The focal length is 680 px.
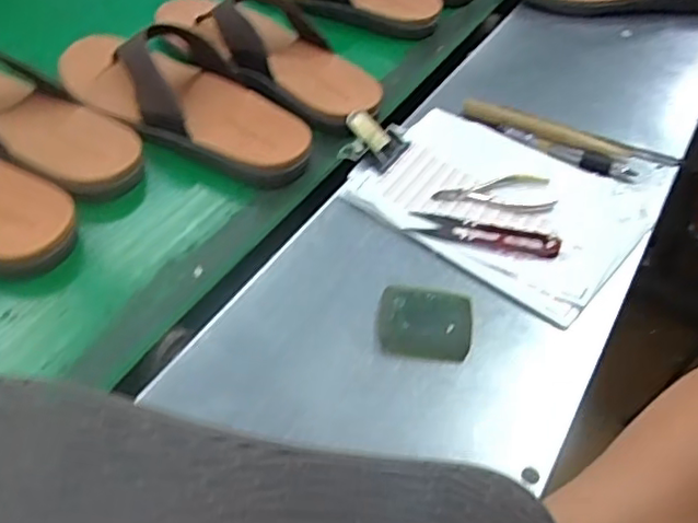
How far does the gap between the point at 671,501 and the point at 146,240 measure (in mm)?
414

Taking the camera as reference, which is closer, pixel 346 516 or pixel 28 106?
pixel 346 516

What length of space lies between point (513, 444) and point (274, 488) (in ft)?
0.700

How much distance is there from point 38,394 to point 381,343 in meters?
0.266

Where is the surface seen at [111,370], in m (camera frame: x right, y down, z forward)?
(-0.168, 0.077, 0.479)

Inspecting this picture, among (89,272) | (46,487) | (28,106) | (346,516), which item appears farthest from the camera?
(28,106)

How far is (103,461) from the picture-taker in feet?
0.804

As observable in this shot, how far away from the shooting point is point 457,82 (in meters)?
0.721

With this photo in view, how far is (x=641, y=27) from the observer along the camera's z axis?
79.5 centimetres

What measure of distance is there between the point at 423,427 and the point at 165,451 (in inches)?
8.54

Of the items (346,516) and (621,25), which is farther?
(621,25)

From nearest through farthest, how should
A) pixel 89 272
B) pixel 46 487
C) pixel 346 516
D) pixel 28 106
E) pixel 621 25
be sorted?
1. pixel 46 487
2. pixel 346 516
3. pixel 89 272
4. pixel 28 106
5. pixel 621 25

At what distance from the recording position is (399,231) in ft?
1.813

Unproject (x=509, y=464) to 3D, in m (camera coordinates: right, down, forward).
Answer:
(0.099, 0.125, 0.418)

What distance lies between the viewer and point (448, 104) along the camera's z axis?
678 mm

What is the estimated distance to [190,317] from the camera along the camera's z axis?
1.674ft

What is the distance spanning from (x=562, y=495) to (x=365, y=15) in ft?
2.024

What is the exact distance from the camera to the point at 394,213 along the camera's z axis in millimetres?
563

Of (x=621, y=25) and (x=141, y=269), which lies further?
(x=621, y=25)

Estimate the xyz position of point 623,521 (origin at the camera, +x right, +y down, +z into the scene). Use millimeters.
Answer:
(134, 127, 332)

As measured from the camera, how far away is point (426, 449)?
425mm

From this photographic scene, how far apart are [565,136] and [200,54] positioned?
357 mm

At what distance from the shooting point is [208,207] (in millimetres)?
587
